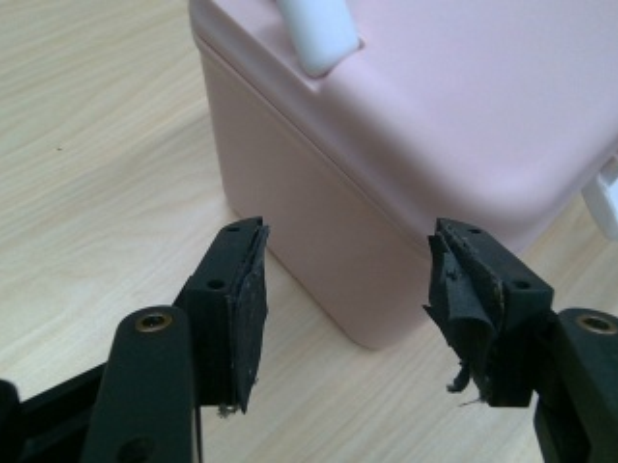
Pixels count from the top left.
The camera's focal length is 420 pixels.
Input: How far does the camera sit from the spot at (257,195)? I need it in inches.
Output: 8.5 in
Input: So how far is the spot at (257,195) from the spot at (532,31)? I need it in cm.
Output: 13.6 cm
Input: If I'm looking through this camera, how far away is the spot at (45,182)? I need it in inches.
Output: 10.6 in
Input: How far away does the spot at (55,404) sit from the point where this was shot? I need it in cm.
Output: 6.4 cm
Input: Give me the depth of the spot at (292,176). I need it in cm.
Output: 17.1 cm
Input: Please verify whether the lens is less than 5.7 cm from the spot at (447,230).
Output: No
